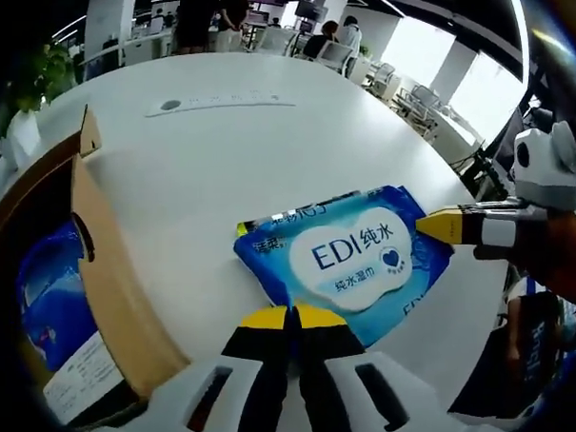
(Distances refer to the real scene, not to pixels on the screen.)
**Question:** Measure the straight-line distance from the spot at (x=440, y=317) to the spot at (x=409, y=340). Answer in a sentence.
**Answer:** I'd say 6.3 cm.

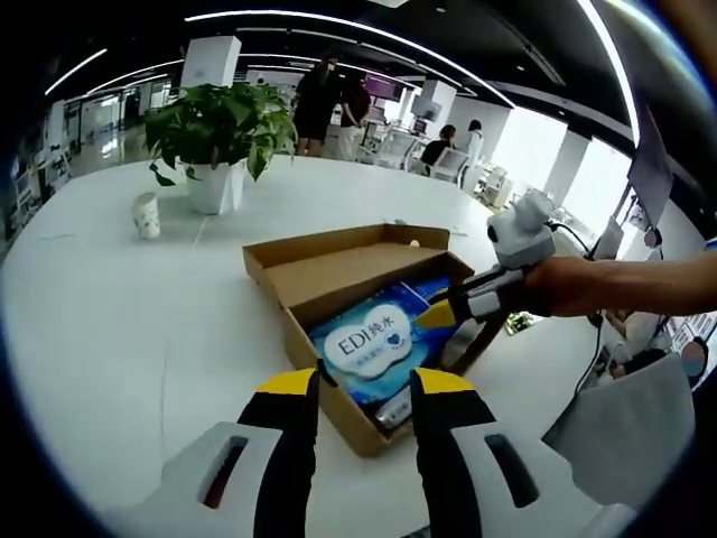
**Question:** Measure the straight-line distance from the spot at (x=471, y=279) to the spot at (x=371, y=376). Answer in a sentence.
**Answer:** I'd say 17.3 cm.

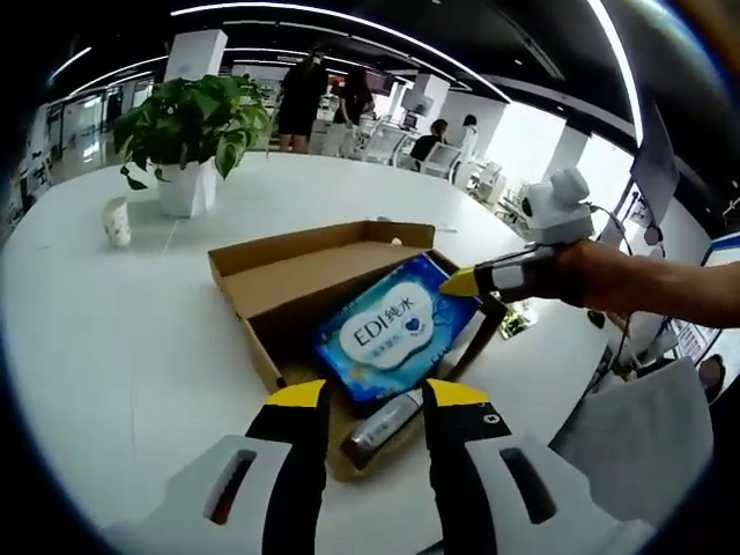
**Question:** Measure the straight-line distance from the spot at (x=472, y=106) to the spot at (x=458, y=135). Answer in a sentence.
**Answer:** I'd say 315.2 cm.

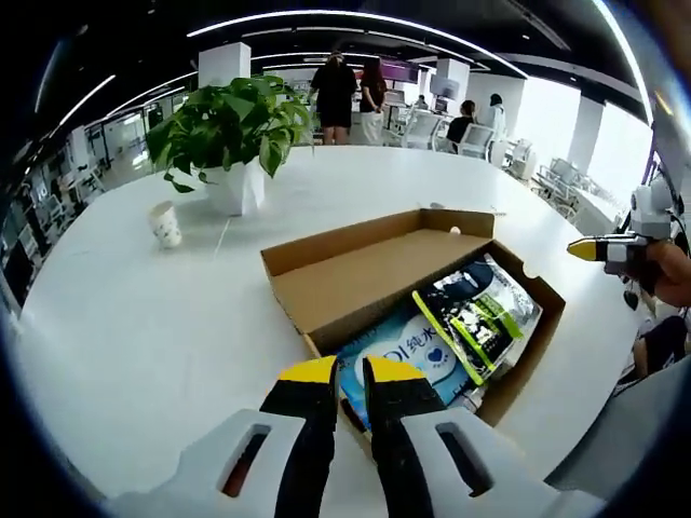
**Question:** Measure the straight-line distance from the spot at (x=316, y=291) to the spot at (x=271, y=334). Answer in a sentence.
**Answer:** I'd say 8.8 cm.

